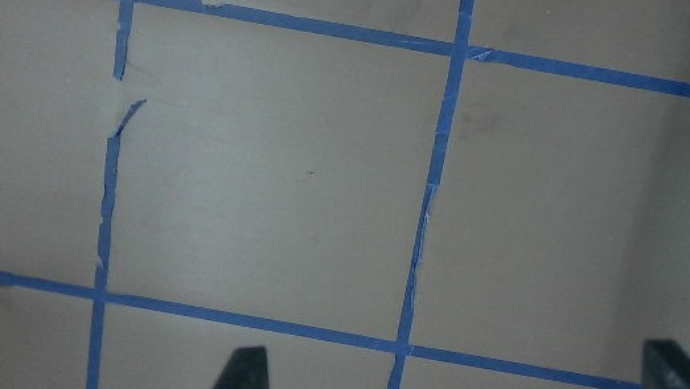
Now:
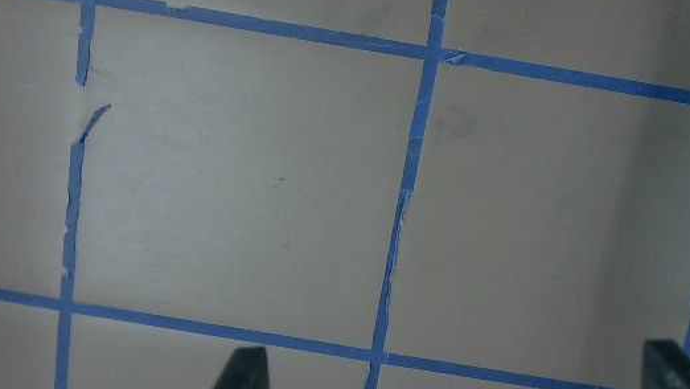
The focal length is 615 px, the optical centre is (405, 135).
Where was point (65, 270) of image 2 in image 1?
[100, 260]
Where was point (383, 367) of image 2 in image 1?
[408, 358]
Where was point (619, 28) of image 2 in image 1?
[643, 26]
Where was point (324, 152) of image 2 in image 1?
[353, 147]
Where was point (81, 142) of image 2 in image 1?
[117, 135]
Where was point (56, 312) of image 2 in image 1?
[90, 302]
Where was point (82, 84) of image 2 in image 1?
[119, 78]
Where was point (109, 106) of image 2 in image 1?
[144, 100]
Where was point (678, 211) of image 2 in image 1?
out of view
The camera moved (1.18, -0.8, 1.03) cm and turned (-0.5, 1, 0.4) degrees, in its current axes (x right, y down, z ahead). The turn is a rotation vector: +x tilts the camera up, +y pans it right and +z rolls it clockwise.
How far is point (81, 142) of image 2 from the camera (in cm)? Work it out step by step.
In image 1: (117, 135)
Lens distortion: small
Without the rotation = (117, 135) rotated by (0.5, -1, -0.4) degrees = (104, 132)
Disparity in x = 104 - 81 = 23 px
Pixels from centre = 104 - 405 = -301 px
Depth = (focal length * move right - pixels from centre * move ahead) / disparity = (615 * 1.18 - (-301) * 1.03) / 23 = (725.7 - (-310.03)) / 23 = 1035.73 / 23 = 45.0 cm
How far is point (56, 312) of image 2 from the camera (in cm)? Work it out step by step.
In image 1: (90, 302)
Lens distortion: small
Without the rotation = (90, 302) rotated by (0.5, -1, -0.4) degrees = (78, 300)
Disparity in x = 78 - 56 = 22 px
Pixels from centre = 78 - 405 = -327 px
Depth = (focal length * move right - pixels from centre * move ahead) / disparity = (615 * 1.18 - (-327) * 1.03) / 22 = (725.7 - (-336.81)) / 22 = 1062.51 / 22 = 48.3 cm
